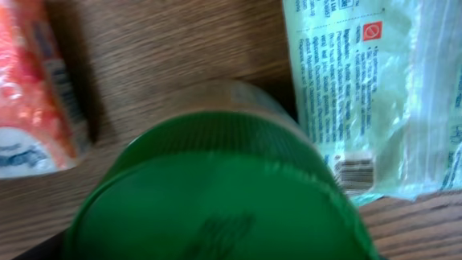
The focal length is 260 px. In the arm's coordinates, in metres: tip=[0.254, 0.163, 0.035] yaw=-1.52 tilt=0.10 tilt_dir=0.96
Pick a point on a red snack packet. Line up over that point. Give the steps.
Red snack packet: pixel (18, 123)
Spot straight below the gripper: (210, 177)
Gap right in the image ~ -0.080 m
Gap up in the image ~ 0.035 m
Image right, in the arm's axes = (cos(yaw), sin(yaw)) = (cos(-1.52), sin(-1.52)) = (0.051, -0.999)
Image up, in the arm's axes = (-sin(yaw), cos(yaw)) = (0.999, 0.051)
Move = gap right * image right + gap up * image up = -0.080 * (0.051, -0.999) + 0.035 * (0.999, 0.051) = (0.031, 0.082) m
Goal = tip + move = (0.254, 0.163) + (0.031, 0.082) = (0.285, 0.245) m
Distance to move = sqrt(0.031**2 + 0.082**2) = 0.088 m
Lined up before moving (within 0.02 m)? 0.088 >= 0.02, so no
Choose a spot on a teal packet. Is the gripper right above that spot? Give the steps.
Teal packet: pixel (375, 48)
Spot straight below the gripper: (210, 177)
Gap right in the image ~ 0.055 m
Gap up in the image ~ 0.066 m
Image right, in the arm's axes = (cos(yaw), sin(yaw)) = (cos(-1.52), sin(-1.52)) = (0.051, -0.999)
Image up, in the arm's axes = (-sin(yaw), cos(yaw)) = (0.999, 0.051)
Move = gap right * image right + gap up * image up = 0.055 * (0.051, -0.999) + 0.066 * (0.999, 0.051) = (0.069, -0.052) m
Goal = tip + move = (0.254, 0.163) + (0.069, -0.052) = (0.323, 0.111) m
Distance to move = sqrt(0.069**2 + (-0.052)**2) = 0.086 m
Lined up (within 0.02 m)? 0.086 >= 0.02, so no
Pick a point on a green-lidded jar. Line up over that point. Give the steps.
Green-lidded jar: pixel (218, 212)
Spot straight below the gripper: (210, 177)
Gap right in the image ~ 0.006 m
Gap up in the image ~ 0.037 m, after correcting for the viewing angle (in raw pixels, the point is below the landing spot)
Image right, in the arm's axes = (cos(yaw), sin(yaw)) = (cos(-1.52), sin(-1.52)) = (0.051, -0.999)
Image up, in the arm's axes = (-sin(yaw), cos(yaw)) = (0.999, 0.051)
Move = gap right * image right + gap up * image up = 0.006 * (0.051, -0.999) + 0.037 * (0.999, 0.051) = (0.037, -0.004) m
Goal = tip + move = (0.254, 0.163) + (0.037, -0.004) = (0.291, 0.159) m
Distance to move = sqrt(0.037**2 + (-0.004)**2) = 0.037 m
Lined up before moving (within 0.02 m)? 0.037 >= 0.02, so no
